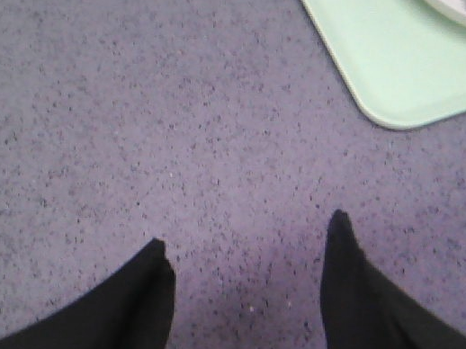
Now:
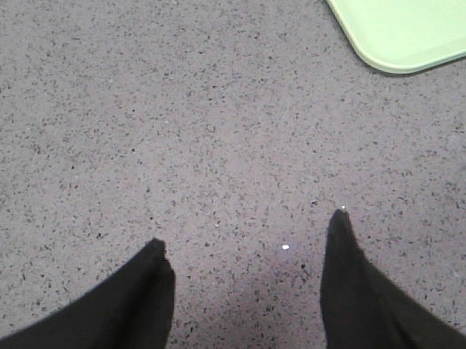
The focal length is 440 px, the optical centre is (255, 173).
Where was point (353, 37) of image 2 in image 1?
[355, 91]
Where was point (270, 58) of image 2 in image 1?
[273, 110]
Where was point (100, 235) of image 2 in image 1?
hidden
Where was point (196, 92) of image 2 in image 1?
[202, 144]
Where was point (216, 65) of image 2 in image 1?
[221, 117]
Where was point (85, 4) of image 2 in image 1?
[94, 55]
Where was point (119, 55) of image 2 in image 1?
[127, 106]
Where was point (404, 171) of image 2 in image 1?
[406, 228]
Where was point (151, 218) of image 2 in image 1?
hidden
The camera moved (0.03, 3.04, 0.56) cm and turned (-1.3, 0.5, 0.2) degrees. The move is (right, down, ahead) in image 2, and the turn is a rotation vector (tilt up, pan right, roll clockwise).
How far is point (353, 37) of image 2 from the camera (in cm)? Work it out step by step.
Match in image 1: (355, 91)
Lens distortion: small
Without the rotation = (355, 91) rotated by (1.3, -0.5, -0.2) degrees = (351, 80)
Shift in y = 80 - 37 = 43 px
Pixels from centre = 80 - 173 = -93 px
Depth = (focal length · move down - pixels from centre · move ahead) / shift = (440 · 3.04 - (-93) · 0.56) / 43 = (1337.6 - (-52.08)) / 43 = 1389.68 / 43 = 32.3 cm
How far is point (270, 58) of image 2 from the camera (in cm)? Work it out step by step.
Match in image 1: (273, 110)
Lens distortion: small
Without the rotation = (273, 110) rotated by (1.3, -0.5, -0.2) degrees = (269, 100)
Shift in y = 100 - 58 = 42 px
Pixels from centre = 100 - 173 = -73 px
Depth = (focal length · move down - pixels from centre · move ahead) / shift = (440 · 3.04 - (-73) · 0.56) / 42 = (1337.6 - (-40.88)) / 42 = 1378.48 / 42 = 32.8 cm
